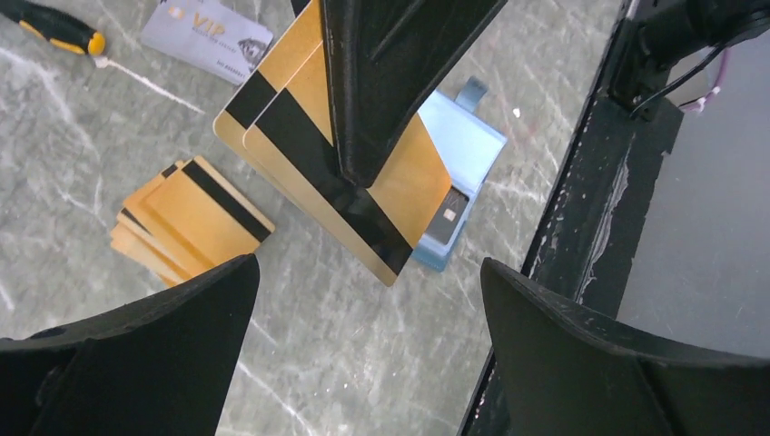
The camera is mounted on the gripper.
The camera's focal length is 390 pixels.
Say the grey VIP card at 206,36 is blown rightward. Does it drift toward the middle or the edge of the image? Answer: The middle.
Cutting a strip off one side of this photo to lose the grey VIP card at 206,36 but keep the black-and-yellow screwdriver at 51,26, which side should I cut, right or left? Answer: Right.
